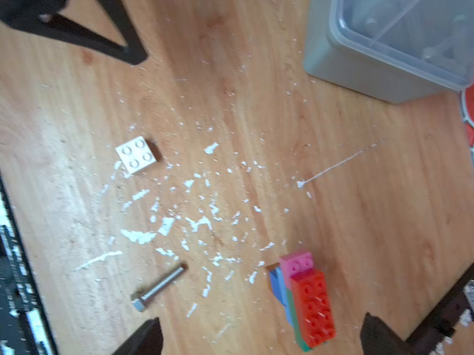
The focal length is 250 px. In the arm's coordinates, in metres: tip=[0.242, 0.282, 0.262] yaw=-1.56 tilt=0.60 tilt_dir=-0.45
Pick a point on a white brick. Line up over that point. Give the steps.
White brick: pixel (137, 154)
Where the gripper would land: (211, 243)
Gap right in the image ≈ -0.090 m
Gap up in the image ≈ 0.102 m
Image right, in the arm's axes = (cos(yaw), sin(yaw)) = (cos(-1.56), sin(-1.56)) = (0.011, -1.000)
Image up, in the arm's axes = (-sin(yaw), cos(yaw)) = (1.000, 0.011)
Move = gap right × image right + gap up × image up = -0.090 × (0.011, -1.000) + 0.102 × (1.000, 0.011) = (0.101, 0.091) m
Goal = tip + move = (0.242, 0.282) + (0.101, 0.091) = (0.343, 0.373) m
Distance to move = √(0.101² + 0.091²) = 0.136 m
Already lined up (within 0.02 m)? 0.136 ≥ 0.02, so no
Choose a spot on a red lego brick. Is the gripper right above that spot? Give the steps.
Red lego brick: pixel (306, 304)
Where the gripper would land: (211, 243)
Gap right in the image ≈ 0.085 m
Gap up in the image ≈ -0.044 m
Image right, in the arm's axes = (cos(yaw), sin(yaw)) = (cos(-1.56), sin(-1.56)) = (0.011, -1.000)
Image up, in the arm's axes = (-sin(yaw), cos(yaw)) = (1.000, 0.011)
Move = gap right × image right + gap up × image up = 0.085 × (0.011, -1.000) + (-0.044) × (1.000, 0.011) = (-0.043, -0.085) m
Goal = tip + move = (0.242, 0.282) + (-0.043, -0.085) = (0.199, 0.197) m
Distance to move = √((-0.043)² + (-0.085)²) = 0.095 m
Lined up (within 0.02 m)? 0.095 ≥ 0.02, so no
